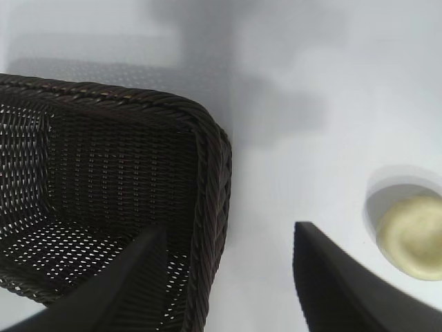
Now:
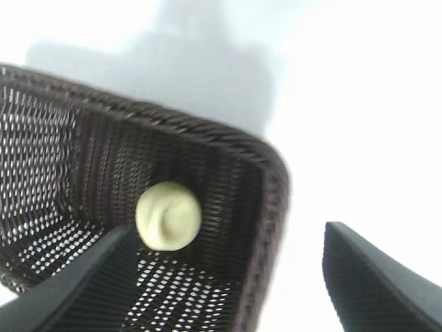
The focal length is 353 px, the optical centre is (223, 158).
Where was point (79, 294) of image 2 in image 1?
on the gripper
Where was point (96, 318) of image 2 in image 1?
on the gripper
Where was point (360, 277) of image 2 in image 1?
on the gripper
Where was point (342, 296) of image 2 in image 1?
on the gripper
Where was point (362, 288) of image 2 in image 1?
on the gripper
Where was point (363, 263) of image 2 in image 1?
on the gripper
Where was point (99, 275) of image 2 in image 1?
on the gripper
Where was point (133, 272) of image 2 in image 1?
on the gripper
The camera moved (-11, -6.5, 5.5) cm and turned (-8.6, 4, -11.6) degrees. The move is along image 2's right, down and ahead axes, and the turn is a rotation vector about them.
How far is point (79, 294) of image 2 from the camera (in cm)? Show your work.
Match in image 1: it moves with the camera, so can't triangulate
Depth: about 7.9 cm
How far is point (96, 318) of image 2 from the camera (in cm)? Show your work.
Match in image 1: it moves with the camera, so can't triangulate
Depth: about 8.8 cm
